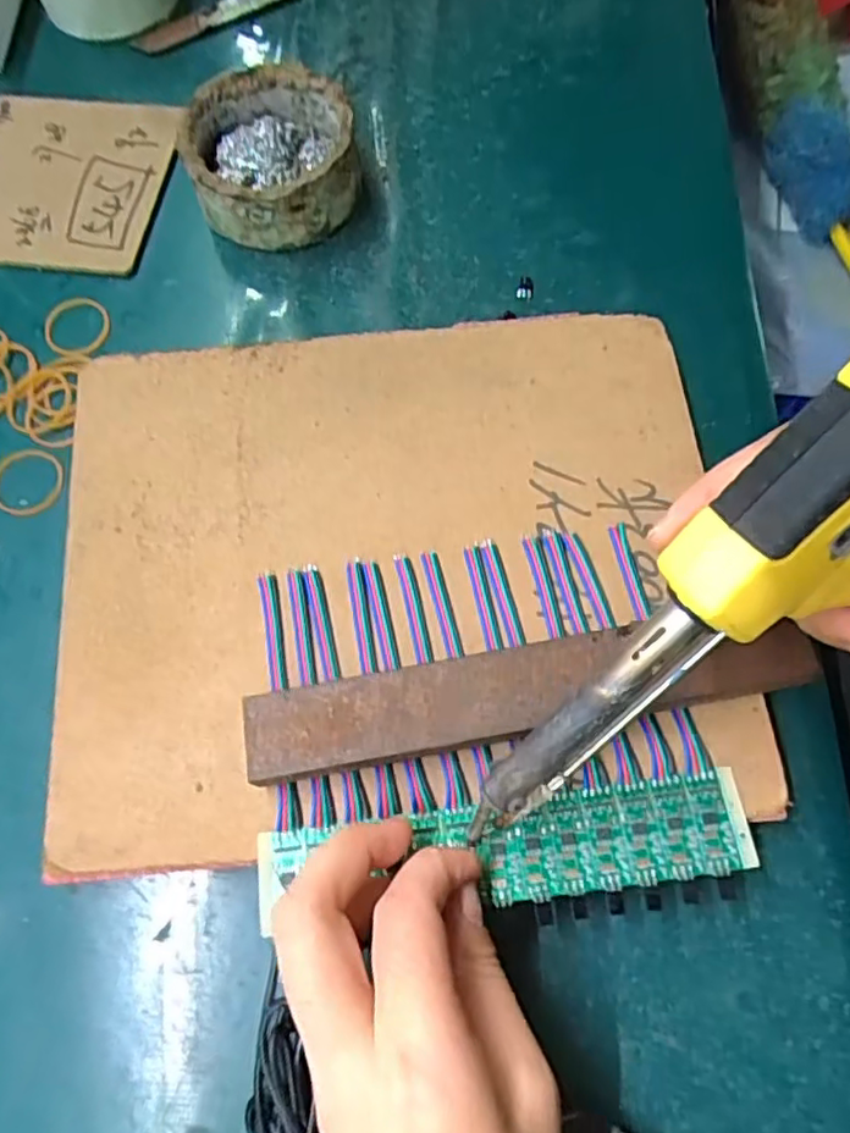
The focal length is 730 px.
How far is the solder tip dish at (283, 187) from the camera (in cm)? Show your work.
Endpoints: (273, 63), (273, 252)
Actual size ≈ 9.4 cm
Size in pixels = 252 - 63 = 189 px
Depth = focal length * actual size / size in pixels = 730 * 9.4 / 189 = 36.3 cm
